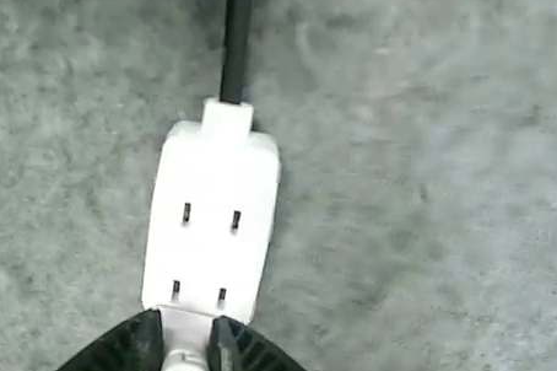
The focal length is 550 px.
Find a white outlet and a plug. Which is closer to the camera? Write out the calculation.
White outlet: pixel (212, 224), depth ~ 13.9 cm
Plug: pixel (187, 364), depth ~ 11.7 cm
Depths: 11.7 < 13.9
Closer: plug
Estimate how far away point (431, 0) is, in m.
0.13
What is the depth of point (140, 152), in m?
0.14
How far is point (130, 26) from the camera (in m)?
0.13
